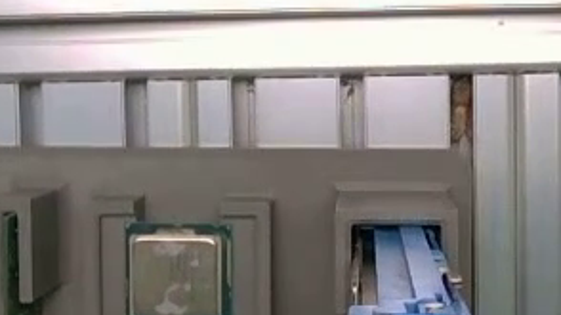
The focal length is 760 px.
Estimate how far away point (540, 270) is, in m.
0.28
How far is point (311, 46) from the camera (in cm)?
27.7
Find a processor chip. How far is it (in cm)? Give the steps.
Location: (176, 273)
Edges: (125, 275), (228, 277)
Span in pixels = √((228 − 125)² + (277 − 275)²) = 103 px
Physical span ≈ 3.6 cm
Distance from the camera = focal length × physical span / span in pixels = 760 × 3.6 / 103 = 26.6 cm
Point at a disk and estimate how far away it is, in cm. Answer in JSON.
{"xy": [405, 264], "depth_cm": 19.5}
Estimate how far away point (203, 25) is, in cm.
27.7
